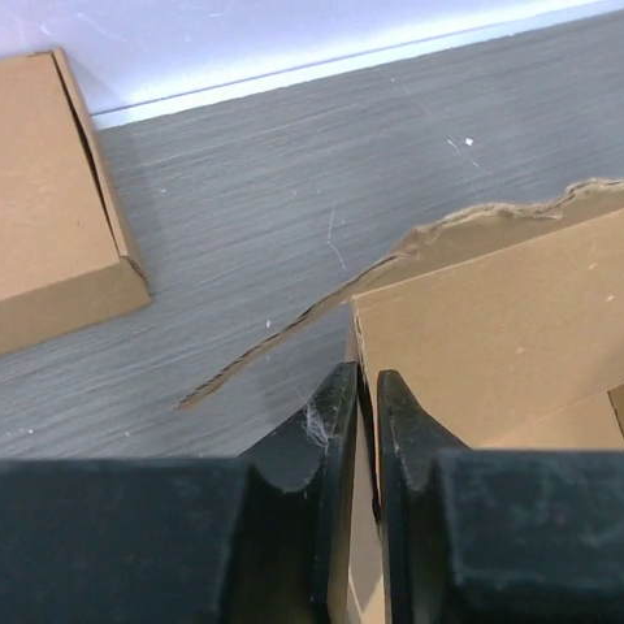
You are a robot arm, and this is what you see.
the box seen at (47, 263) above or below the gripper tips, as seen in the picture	above
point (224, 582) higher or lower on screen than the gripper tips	lower
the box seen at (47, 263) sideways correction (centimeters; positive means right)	-21.2
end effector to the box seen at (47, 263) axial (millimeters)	156
